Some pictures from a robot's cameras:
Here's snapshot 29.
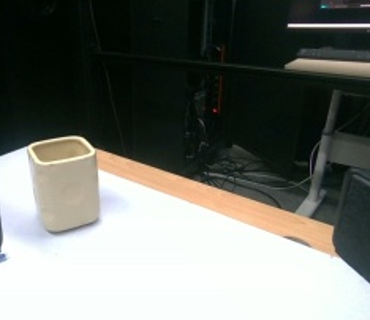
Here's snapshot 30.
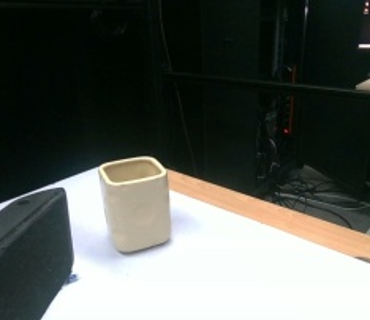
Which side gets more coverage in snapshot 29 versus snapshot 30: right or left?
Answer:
right
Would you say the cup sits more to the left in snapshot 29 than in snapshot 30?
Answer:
yes
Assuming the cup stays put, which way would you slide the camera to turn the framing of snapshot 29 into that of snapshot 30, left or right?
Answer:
left
